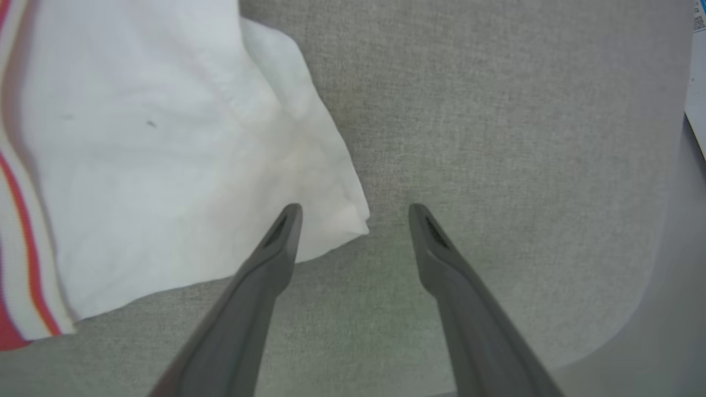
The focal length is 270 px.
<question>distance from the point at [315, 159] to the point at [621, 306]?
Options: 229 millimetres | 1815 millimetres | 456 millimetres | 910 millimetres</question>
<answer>229 millimetres</answer>
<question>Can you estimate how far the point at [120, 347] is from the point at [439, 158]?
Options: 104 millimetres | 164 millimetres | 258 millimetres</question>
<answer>164 millimetres</answer>
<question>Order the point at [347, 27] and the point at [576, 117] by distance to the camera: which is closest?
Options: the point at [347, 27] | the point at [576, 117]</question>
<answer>the point at [347, 27]</answer>
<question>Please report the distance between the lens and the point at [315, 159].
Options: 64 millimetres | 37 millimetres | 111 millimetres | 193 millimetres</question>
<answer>111 millimetres</answer>
